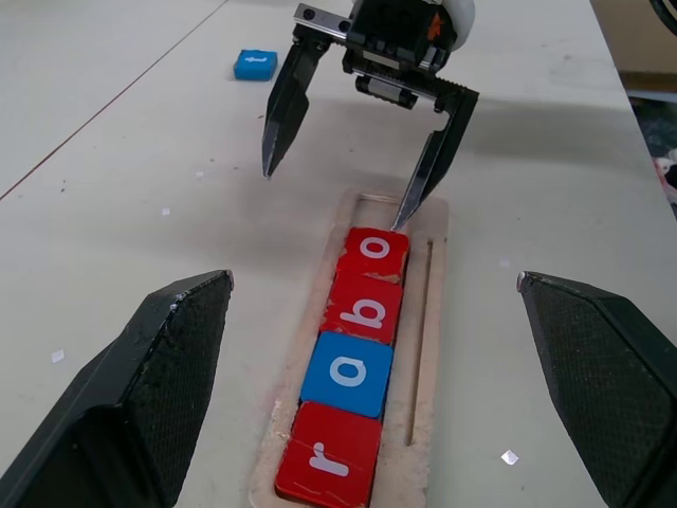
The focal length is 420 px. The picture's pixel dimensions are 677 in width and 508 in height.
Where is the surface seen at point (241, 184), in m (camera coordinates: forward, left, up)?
(0.239, 0.055, 0.042)

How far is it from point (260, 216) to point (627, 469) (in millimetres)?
188

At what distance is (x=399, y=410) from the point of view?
0.520 feet

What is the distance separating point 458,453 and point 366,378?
42mm

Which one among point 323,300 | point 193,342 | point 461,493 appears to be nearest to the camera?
point 193,342

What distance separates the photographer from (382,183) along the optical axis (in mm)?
244

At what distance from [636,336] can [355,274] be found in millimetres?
134

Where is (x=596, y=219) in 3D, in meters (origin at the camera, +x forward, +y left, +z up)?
(0.232, -0.146, 0.022)

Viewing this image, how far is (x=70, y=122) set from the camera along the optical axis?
276 mm

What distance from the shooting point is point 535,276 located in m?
0.096

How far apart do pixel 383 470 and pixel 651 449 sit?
10.0cm

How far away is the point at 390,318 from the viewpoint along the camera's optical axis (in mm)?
180

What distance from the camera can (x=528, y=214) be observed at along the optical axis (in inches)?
9.18

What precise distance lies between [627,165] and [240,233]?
0.249 metres

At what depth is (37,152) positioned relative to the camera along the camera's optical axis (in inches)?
10.05

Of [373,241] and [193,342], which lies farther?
[373,241]

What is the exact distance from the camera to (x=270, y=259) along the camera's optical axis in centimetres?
20.4

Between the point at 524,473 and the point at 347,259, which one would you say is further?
the point at 347,259

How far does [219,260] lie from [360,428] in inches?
4.08

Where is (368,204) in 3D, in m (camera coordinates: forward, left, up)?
(0.231, -0.017, 0.029)

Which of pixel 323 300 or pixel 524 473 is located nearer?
pixel 524 473

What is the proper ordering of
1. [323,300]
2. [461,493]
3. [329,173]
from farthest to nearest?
[329,173]
[323,300]
[461,493]

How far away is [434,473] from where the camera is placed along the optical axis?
0.145 m
